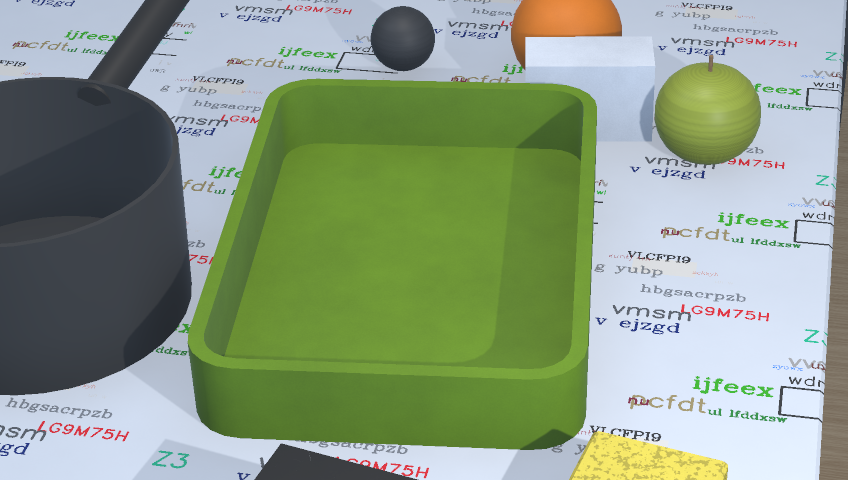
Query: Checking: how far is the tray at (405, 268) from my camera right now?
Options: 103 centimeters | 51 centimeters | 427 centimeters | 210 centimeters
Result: 103 centimeters
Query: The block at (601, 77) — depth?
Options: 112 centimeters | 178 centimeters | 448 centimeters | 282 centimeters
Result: 112 centimeters
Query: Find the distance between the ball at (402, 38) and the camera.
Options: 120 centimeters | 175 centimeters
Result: 120 centimeters
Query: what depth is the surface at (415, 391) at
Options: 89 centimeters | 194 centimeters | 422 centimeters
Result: 89 centimeters
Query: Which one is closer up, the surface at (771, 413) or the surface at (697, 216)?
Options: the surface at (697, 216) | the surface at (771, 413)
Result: the surface at (771, 413)
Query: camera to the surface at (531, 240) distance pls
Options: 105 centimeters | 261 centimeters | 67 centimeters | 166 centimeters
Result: 105 centimeters
